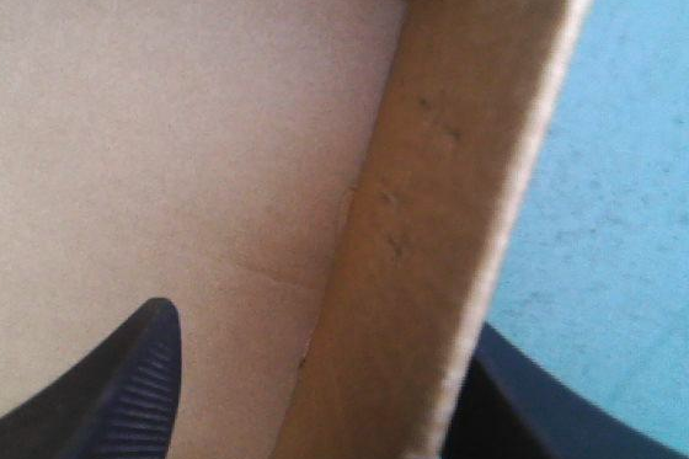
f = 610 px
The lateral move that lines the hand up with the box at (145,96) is 4.6 cm left.
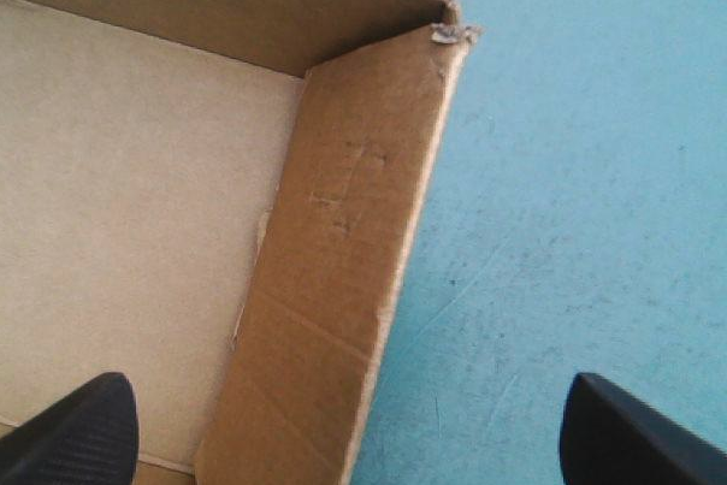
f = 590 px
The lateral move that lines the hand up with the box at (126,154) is 9.6 cm left.
